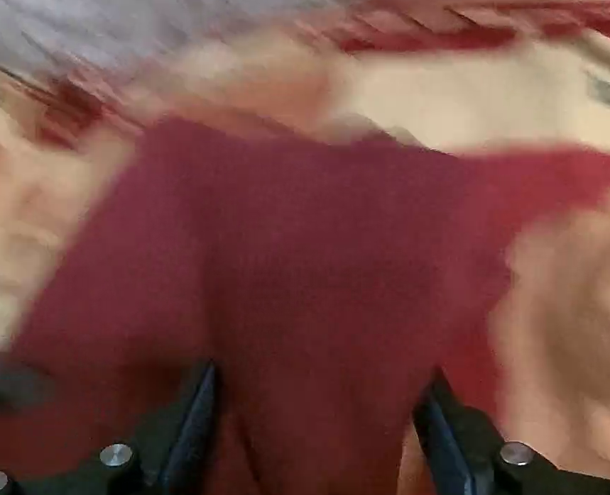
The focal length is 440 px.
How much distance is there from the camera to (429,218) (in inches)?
4.93

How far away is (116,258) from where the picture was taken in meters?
0.150

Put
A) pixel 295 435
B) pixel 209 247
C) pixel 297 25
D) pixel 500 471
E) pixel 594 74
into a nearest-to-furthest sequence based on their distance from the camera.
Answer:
pixel 500 471 → pixel 295 435 → pixel 209 247 → pixel 594 74 → pixel 297 25

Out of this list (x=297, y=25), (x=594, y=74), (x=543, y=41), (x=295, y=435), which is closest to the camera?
(x=295, y=435)

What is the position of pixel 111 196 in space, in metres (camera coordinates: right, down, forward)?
(-0.085, -0.023, 0.178)

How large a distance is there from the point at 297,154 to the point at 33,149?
46.6 centimetres

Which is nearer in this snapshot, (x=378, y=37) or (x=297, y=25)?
(x=378, y=37)

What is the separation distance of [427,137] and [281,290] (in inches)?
5.80

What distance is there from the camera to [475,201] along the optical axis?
0.439 feet

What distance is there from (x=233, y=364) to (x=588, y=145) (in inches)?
7.03

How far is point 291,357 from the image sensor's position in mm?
104

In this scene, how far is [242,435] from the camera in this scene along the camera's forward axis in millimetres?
95

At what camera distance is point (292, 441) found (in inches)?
3.58

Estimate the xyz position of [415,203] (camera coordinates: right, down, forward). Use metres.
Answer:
(0.033, -0.013, 0.129)

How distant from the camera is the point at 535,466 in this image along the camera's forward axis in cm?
6.4

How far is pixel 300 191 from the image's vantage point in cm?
13.5

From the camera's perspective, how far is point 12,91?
507 millimetres

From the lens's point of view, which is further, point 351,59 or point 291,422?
point 351,59

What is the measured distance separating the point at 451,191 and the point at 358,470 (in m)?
0.088

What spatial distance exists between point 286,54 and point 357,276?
0.861 ft

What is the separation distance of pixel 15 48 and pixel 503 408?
0.728 m

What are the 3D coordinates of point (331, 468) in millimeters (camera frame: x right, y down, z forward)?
(6, 48, 87)

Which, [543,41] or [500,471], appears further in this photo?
[543,41]
